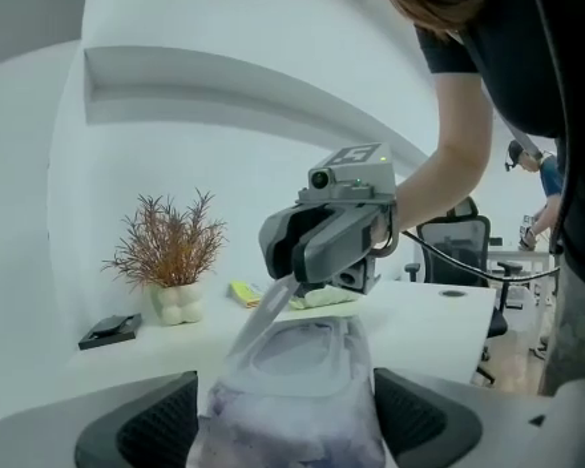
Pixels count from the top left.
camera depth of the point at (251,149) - 69.1 centimeters
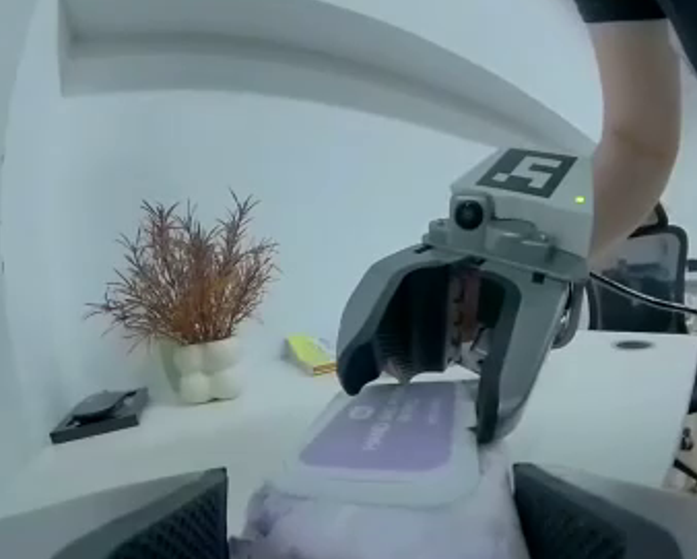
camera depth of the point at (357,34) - 64.4 centimeters
